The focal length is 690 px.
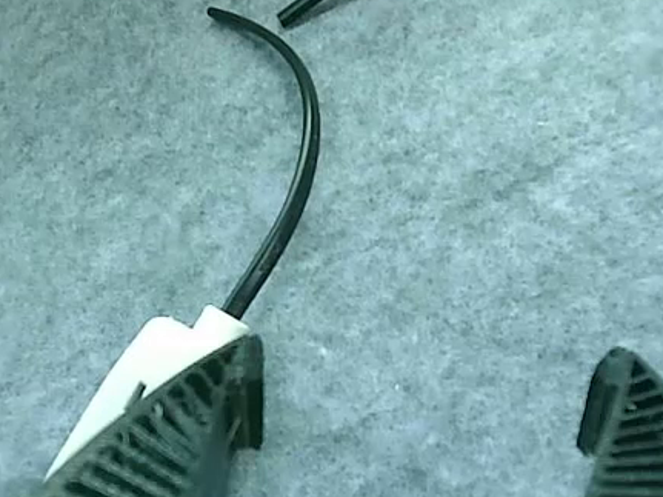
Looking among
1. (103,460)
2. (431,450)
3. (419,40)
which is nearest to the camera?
(103,460)

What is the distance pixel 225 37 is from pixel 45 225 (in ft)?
0.264

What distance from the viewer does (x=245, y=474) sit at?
0.162 metres

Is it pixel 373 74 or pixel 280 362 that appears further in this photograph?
pixel 373 74

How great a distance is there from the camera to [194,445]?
0.323 feet

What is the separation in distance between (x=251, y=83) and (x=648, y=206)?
0.115 meters

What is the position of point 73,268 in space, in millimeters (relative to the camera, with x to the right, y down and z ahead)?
(-75, 6, 200)

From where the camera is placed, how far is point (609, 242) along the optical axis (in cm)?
15.5

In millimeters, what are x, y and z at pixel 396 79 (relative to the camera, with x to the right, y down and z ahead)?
(18, -47, 191)

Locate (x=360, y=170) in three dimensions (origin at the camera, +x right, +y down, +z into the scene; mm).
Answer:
(8, -21, 183)

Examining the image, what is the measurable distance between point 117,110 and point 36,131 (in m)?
0.031

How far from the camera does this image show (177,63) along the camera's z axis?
0.220 meters

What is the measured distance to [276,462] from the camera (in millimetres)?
160

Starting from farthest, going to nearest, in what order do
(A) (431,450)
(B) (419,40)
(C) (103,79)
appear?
(C) (103,79) → (B) (419,40) → (A) (431,450)

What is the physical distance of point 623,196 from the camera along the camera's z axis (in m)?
0.158

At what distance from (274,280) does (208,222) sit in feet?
0.094

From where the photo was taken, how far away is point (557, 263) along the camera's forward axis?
0.157m

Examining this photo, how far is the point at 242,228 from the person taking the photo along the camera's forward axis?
0.187m

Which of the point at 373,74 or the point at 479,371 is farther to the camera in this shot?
the point at 373,74

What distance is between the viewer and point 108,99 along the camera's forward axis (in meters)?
0.223

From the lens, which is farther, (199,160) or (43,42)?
(43,42)

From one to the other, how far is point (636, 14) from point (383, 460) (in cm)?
12.7

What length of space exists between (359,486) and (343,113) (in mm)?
98
